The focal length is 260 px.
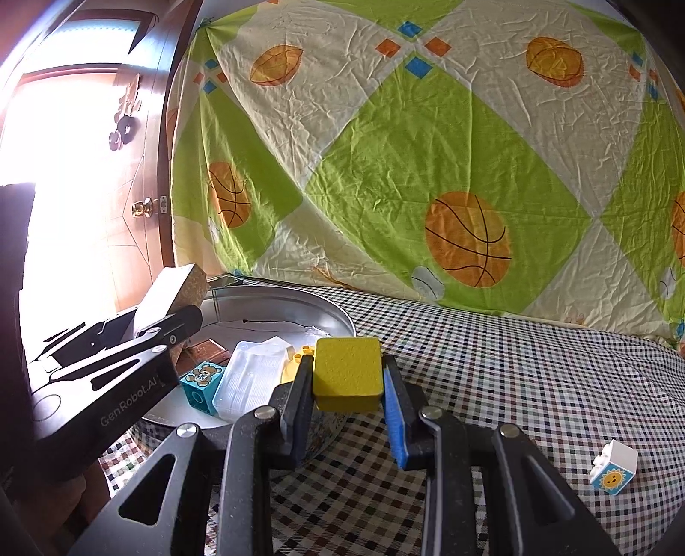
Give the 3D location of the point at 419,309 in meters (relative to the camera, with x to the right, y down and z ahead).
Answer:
(0.129, 0.025, 0.446)

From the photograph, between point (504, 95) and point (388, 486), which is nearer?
point (388, 486)

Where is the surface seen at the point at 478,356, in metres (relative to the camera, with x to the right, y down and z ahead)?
(0.175, 0.081, 0.311)

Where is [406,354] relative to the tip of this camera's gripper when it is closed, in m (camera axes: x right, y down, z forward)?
(0.076, 0.039, 0.192)

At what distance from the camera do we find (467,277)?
418 mm

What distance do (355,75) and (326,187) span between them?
229 millimetres

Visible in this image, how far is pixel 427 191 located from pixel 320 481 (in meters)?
0.409

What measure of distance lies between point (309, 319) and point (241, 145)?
441mm

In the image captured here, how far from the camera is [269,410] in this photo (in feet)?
0.246

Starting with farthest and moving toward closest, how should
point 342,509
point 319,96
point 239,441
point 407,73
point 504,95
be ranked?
point 319,96
point 407,73
point 504,95
point 342,509
point 239,441

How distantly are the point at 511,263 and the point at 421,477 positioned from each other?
0.362 metres

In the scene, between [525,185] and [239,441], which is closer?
[239,441]

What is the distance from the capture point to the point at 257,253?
21.93 inches

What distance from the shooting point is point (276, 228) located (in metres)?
0.533

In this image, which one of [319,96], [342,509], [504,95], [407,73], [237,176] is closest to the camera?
[342,509]

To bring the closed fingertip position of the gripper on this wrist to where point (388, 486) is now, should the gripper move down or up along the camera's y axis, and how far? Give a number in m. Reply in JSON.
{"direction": "down", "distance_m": 0.101}

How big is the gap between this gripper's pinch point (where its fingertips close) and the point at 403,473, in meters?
0.110

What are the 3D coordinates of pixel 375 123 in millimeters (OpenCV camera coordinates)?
(51, -288, 374)

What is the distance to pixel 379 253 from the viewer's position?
0.476 metres

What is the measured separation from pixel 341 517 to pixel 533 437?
0.183 m

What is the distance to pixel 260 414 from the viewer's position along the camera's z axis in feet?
0.240

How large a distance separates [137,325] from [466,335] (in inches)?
15.56

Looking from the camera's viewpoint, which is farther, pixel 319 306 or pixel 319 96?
pixel 319 96

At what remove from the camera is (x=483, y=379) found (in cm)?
26.5

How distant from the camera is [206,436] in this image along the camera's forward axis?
66 millimetres

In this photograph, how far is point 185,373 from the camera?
0.227 metres

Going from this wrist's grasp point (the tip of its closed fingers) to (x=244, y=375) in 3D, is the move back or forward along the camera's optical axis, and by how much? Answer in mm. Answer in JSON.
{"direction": "forward", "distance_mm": 88}
